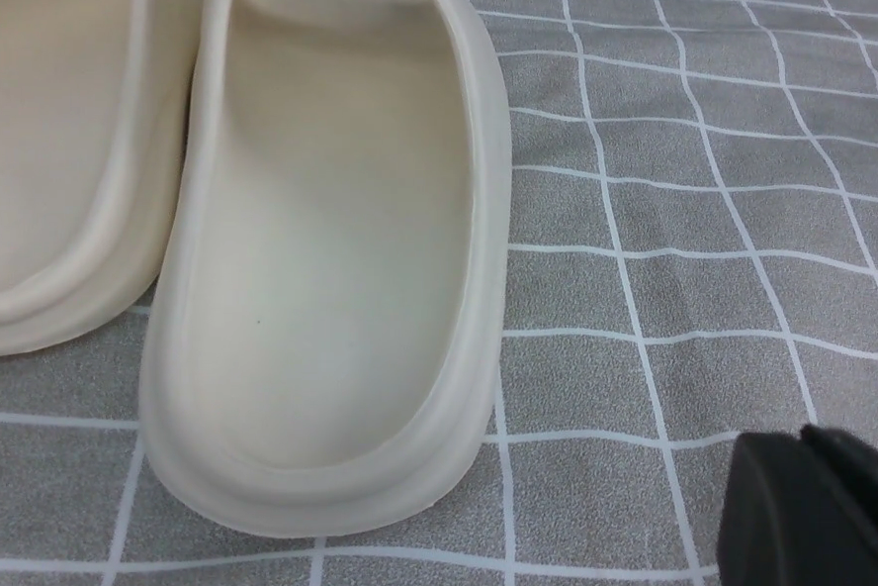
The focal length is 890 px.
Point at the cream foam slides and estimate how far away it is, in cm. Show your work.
Position in the image: (327, 231)
Endpoints: (177, 204), (507, 263)
Size in the image = sqrt((507 - 177)^2 + (263 - 204)^2) = 335 px
Actual size: about 9.0 cm
Depth = focal length * actual size / size in the image = 890 * 9.0 / 335 = 23.9 cm
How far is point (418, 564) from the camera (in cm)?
21.4
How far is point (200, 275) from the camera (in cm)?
22.4
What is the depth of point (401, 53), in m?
0.316
